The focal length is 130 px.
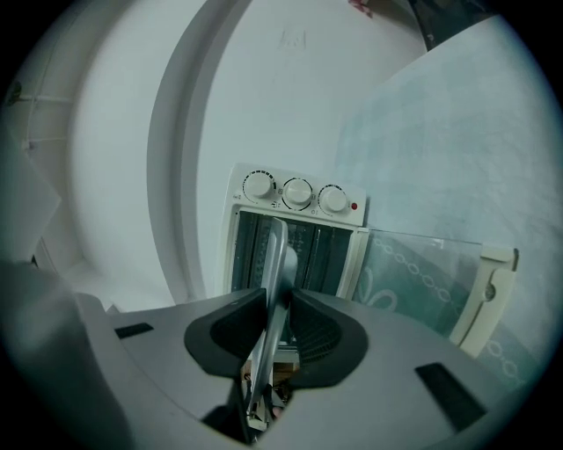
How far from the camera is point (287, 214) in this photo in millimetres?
217

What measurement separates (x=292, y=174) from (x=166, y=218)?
0.716 metres

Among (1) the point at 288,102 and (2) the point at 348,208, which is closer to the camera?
(2) the point at 348,208

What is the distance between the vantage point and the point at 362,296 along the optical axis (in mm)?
202

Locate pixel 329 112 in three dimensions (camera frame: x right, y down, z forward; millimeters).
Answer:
(191, -437, 421)

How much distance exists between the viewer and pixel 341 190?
0.214m

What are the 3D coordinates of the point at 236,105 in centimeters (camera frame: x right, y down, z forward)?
(-18.9, -49.3, 43.5)

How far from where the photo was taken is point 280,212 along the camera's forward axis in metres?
0.214

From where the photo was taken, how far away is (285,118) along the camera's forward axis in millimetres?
450

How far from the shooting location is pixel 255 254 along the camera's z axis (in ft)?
0.764

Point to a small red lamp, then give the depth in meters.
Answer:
(354, 206), 0.217 meters

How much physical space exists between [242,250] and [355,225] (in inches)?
8.22

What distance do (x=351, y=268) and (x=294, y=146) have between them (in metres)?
0.475

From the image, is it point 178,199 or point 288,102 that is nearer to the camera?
point 288,102

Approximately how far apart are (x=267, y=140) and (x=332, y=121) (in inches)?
10.55

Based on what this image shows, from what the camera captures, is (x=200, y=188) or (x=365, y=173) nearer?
(x=365, y=173)

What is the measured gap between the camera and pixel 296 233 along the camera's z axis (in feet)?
0.801

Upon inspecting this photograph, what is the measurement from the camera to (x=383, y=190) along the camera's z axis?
206mm
